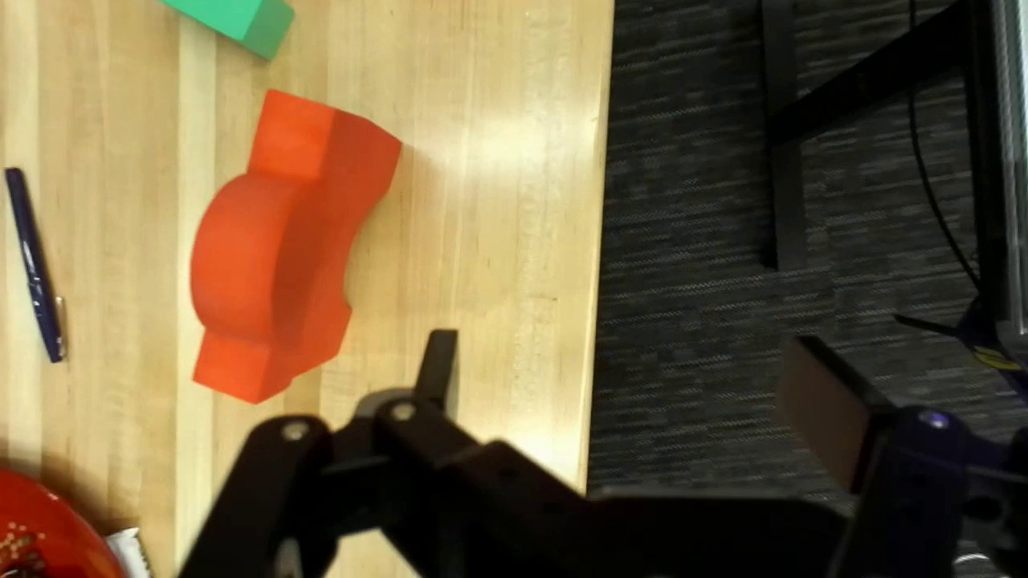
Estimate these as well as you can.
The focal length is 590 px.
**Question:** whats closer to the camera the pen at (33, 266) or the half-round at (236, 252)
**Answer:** the half-round

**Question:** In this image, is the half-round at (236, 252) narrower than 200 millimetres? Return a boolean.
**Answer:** true

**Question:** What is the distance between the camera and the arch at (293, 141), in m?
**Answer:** 0.275 metres

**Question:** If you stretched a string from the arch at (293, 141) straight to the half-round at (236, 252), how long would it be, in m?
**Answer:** 0.059 metres

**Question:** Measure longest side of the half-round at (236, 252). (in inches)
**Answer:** 5.8 inches

